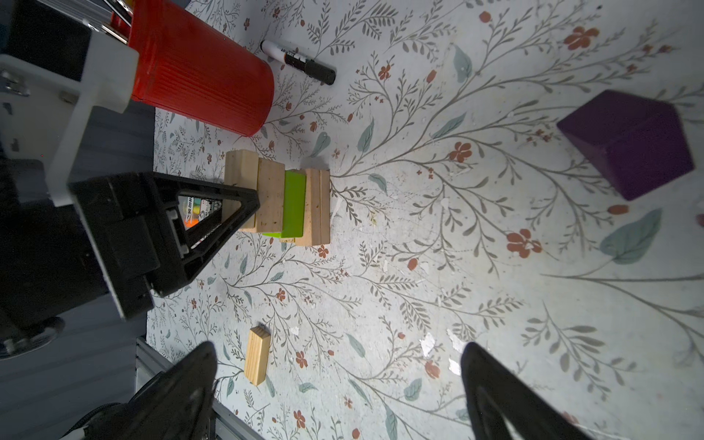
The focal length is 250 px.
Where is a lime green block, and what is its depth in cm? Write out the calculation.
Pixel: (294, 182)
Edge pixels: (281, 237), (304, 174)
Span in the image = sqrt((304 - 281)**2 + (237 - 174)**2) = 67 px
True span ~ 6.4 cm
Distance from the camera = focal length * true span / span in the image = 250 * 6.4 / 67 = 23.9 cm
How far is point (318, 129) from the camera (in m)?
0.288
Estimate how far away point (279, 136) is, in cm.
32.9
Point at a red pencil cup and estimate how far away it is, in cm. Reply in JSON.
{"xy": [201, 77], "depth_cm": 27.3}
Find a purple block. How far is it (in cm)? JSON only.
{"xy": [624, 130], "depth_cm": 12.4}
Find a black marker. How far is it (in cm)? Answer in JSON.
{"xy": [316, 70], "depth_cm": 27.5}
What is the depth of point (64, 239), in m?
0.122
